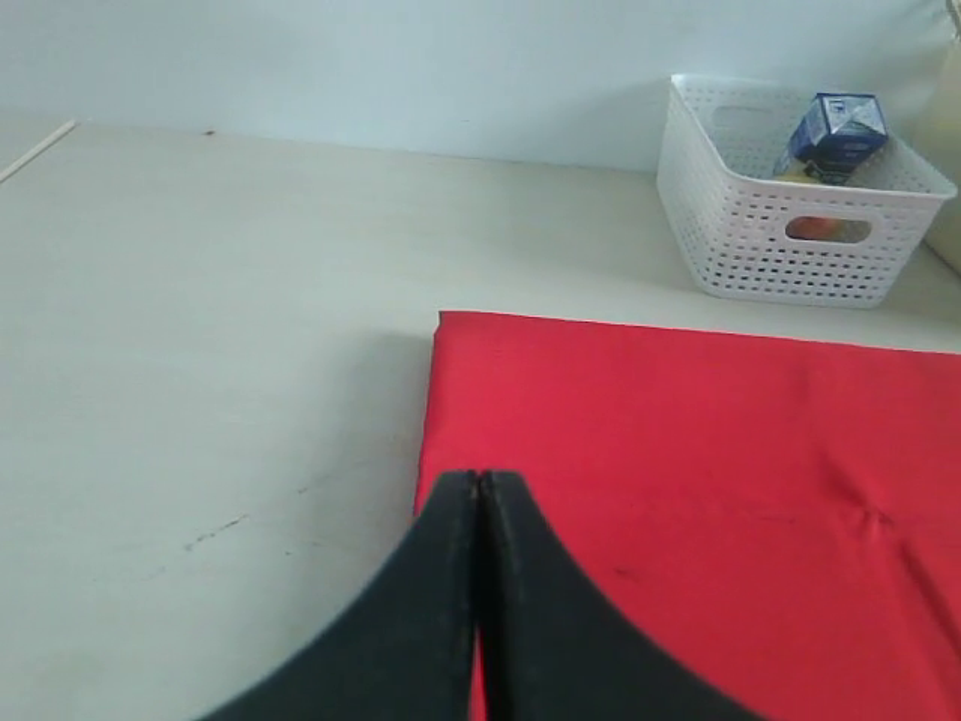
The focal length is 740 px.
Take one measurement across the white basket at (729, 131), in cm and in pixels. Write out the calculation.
Physical span ≈ 20.9 cm
Opposite edges: (658, 177), (933, 217)
Apparent span = sqrt((933 - 658)^2 + (217 - 177)^2) = 278 px
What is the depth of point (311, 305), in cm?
46.0
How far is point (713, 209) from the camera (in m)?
0.485
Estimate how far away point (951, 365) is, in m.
0.427
